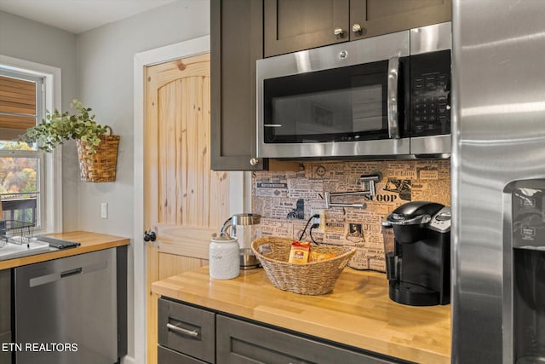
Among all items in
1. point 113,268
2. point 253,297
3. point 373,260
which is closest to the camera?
point 253,297

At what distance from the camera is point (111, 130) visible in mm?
2771

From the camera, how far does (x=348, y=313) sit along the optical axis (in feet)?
4.25

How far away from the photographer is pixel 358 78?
1.37 meters

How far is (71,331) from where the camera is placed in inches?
92.4

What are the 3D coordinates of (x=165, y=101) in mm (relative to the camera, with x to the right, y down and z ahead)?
(-701, -525, 2480)

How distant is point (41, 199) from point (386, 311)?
265 cm

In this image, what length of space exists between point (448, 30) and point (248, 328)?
1.20m

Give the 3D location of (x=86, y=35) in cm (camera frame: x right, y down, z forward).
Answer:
(-144, -114, 293)

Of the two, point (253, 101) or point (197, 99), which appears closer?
point (253, 101)

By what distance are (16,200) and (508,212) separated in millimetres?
3085

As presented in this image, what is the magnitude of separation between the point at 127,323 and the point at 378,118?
7.52ft

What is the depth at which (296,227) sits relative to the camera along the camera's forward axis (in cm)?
197

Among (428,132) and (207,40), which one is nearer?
(428,132)

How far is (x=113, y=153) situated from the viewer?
107 inches

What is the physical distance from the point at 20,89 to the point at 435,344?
3.05 metres

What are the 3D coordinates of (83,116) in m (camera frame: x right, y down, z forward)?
(-1.31, -0.45, 2.60)

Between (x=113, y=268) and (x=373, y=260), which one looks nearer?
(x=373, y=260)

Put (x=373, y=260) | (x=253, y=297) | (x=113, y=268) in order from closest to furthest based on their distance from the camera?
(x=253, y=297)
(x=373, y=260)
(x=113, y=268)

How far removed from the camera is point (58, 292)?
2264 millimetres

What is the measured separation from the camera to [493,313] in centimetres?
57

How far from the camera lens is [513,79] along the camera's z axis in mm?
548

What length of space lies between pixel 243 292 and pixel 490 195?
1.13 m
